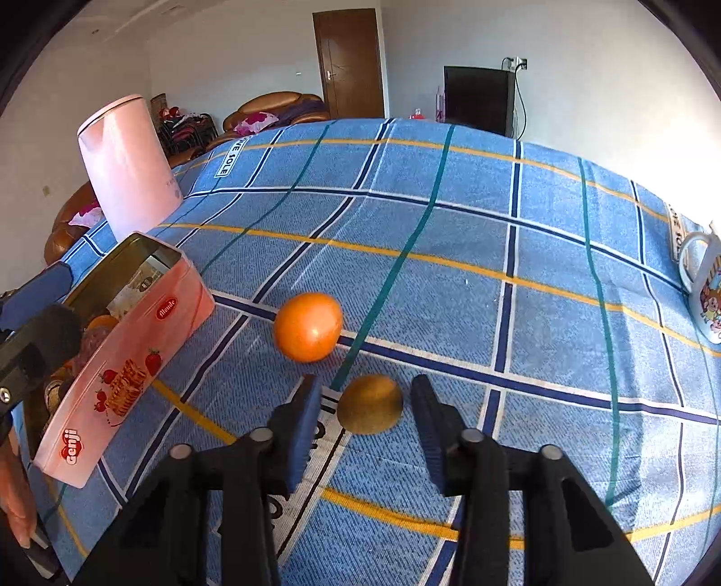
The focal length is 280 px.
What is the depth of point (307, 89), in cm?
297.2
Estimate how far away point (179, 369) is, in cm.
14.7
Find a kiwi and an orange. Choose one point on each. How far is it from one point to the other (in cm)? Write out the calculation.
Kiwi: at (370, 403), depth ≈ 10.5 cm
Orange: at (308, 327), depth ≈ 13.0 cm
Difference across the image ≈ 4.1 cm
Depth difference = 13.0 - 10.5 = 2.5 cm
Straight-line distance = √(difference across the image² + depth difference²) = √(4.1² + 2.5²) = 4.8 cm
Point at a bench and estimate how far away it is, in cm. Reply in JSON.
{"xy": [540, 279], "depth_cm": 16.8}
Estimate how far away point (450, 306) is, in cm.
16.2
